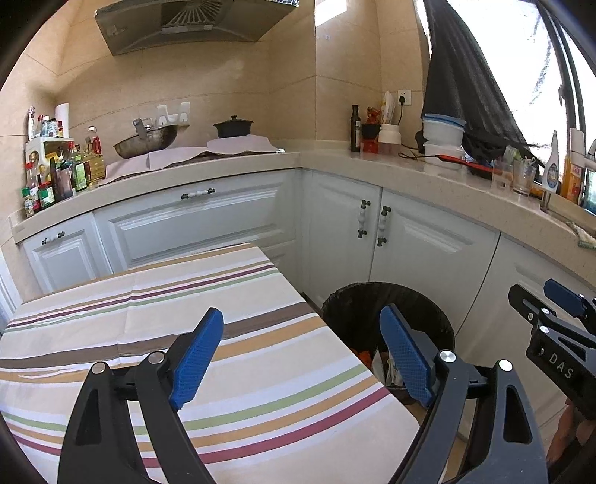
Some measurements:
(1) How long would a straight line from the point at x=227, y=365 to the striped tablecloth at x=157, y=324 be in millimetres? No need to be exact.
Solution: Approx. 143 mm
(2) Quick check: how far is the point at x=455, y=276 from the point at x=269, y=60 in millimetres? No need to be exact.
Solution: Approx. 1483 mm
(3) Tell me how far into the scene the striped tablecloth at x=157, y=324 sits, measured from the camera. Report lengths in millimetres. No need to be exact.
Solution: Approx. 287 mm
